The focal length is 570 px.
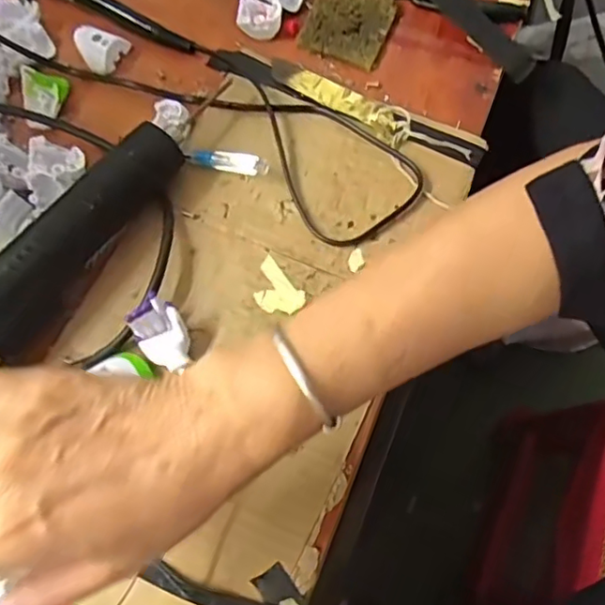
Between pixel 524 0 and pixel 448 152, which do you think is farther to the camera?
pixel 524 0

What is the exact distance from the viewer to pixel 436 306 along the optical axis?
0.246m

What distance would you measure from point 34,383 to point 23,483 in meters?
0.040

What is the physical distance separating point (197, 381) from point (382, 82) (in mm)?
284

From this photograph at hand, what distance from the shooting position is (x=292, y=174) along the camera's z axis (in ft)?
1.325

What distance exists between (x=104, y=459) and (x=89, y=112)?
30.1cm

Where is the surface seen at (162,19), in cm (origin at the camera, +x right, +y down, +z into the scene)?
(-9.5, -20.7, 48.1)

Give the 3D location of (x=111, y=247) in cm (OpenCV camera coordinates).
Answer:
(-11.7, -3.2, 40.7)

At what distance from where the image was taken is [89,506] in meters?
0.222

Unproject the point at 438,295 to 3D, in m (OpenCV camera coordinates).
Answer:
(0.061, -0.002, 0.246)

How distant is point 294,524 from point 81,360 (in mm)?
162

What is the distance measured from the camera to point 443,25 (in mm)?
436

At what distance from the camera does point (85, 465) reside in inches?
8.93

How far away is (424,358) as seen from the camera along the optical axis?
25.1 centimetres

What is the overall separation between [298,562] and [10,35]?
16.39 inches

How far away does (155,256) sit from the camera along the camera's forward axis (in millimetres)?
399

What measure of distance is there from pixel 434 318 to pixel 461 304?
0.045 ft

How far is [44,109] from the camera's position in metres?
0.453

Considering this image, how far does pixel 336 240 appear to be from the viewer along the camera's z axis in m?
0.384
